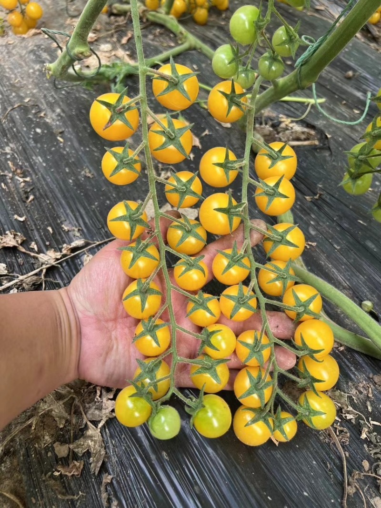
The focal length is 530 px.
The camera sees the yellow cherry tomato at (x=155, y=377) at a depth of 31.8 cm.
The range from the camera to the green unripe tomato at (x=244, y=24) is 30.9 cm.
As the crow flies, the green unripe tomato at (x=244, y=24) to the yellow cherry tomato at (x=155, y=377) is 21.6 cm.
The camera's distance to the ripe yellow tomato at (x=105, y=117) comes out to 29.8 cm.
